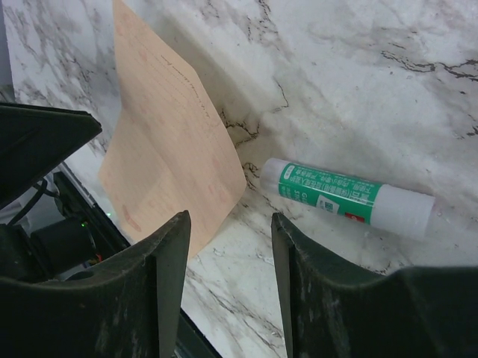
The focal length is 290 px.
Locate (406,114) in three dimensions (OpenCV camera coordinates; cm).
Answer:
(7.0, -2.9, 12.4)

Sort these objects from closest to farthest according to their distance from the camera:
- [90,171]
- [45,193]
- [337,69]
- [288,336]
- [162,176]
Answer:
[288,336]
[337,69]
[162,176]
[90,171]
[45,193]

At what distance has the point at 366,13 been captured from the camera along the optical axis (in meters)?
0.121

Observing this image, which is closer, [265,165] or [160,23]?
[265,165]

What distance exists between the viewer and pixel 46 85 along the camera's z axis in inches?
13.84

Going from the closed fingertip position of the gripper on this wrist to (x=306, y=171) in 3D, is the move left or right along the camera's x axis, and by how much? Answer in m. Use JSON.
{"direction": "right", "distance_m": 0.038}

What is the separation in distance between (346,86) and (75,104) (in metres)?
0.299

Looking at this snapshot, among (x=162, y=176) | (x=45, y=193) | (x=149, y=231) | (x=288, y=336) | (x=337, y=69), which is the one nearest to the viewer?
(x=288, y=336)

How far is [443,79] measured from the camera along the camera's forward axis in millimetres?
112

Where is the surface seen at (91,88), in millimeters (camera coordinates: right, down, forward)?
(-148, -91, 286)

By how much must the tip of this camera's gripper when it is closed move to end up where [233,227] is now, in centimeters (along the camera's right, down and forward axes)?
(0.0, 1.5, 6.8)

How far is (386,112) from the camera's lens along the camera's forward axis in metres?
0.128

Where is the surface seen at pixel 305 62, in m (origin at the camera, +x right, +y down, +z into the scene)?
(0.032, -0.059, 0.144)

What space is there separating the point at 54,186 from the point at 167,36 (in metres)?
0.336

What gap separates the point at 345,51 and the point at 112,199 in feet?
0.911

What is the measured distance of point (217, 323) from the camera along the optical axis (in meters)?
0.276

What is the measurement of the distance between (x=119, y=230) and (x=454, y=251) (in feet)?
1.080

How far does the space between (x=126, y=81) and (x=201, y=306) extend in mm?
215

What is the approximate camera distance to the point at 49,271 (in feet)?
1.105

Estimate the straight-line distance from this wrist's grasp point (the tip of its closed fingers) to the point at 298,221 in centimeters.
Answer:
5.0

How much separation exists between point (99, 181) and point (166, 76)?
21.3 centimetres

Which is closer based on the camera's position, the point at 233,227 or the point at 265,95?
the point at 265,95

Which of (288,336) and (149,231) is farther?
(149,231)

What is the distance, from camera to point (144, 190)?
0.921 ft

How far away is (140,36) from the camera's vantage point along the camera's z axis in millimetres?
174

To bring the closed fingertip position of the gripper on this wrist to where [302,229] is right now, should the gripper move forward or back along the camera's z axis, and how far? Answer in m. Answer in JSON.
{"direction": "forward", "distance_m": 0.028}

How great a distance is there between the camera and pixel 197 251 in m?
0.257
